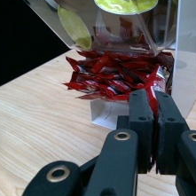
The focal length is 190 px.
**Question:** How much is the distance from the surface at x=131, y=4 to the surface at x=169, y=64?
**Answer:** 9.2 cm

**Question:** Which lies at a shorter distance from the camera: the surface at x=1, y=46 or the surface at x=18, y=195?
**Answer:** the surface at x=18, y=195

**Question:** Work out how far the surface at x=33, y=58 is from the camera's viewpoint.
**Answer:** 108.8 cm

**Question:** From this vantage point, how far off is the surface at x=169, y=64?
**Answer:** 21.1 cm

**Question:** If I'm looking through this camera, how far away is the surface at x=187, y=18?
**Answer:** 19.7 cm

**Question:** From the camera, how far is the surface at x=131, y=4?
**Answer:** 14.5 cm

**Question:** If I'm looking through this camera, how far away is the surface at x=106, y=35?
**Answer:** 19.0 cm

